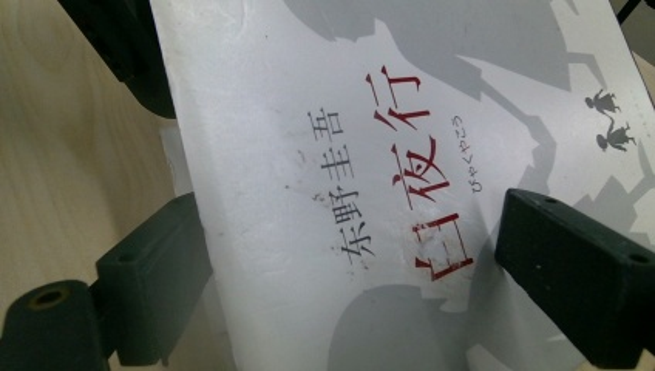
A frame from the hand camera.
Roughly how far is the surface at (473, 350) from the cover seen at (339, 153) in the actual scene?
5.8cm
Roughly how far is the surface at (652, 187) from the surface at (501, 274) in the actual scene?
6.7cm
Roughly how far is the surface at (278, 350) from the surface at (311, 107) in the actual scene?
5.1cm
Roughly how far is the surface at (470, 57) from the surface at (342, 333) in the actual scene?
8.2cm
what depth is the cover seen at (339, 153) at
7.5cm
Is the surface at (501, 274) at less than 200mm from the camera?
yes
